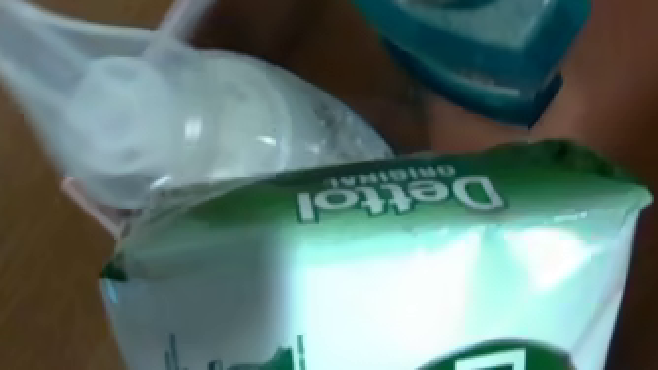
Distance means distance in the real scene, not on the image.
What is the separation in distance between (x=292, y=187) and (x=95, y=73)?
82 millimetres

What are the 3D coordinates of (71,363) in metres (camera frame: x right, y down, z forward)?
(-0.128, 0.090, 0.333)

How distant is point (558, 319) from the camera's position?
0.058 m

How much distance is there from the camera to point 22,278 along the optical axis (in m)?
0.342

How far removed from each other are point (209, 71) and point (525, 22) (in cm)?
7.3

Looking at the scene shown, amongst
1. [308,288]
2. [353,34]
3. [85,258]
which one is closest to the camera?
[308,288]

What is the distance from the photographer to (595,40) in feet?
0.845

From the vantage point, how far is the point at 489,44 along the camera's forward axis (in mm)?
141

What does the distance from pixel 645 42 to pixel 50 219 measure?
0.292m

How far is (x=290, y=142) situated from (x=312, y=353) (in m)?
0.112

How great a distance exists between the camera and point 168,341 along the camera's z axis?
59 mm

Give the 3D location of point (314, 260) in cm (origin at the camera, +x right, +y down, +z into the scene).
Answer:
(-0.1, 0.7, 5.6)

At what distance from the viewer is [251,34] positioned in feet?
0.852

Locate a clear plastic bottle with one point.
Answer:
(166, 128)

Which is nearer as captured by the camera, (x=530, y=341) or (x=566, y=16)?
(x=530, y=341)

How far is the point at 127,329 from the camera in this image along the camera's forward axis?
60 millimetres

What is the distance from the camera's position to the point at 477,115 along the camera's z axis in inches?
10.66

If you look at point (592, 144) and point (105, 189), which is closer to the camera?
point (105, 189)

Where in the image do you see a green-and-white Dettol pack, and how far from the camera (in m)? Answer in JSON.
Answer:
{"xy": [385, 353], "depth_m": 0.058}
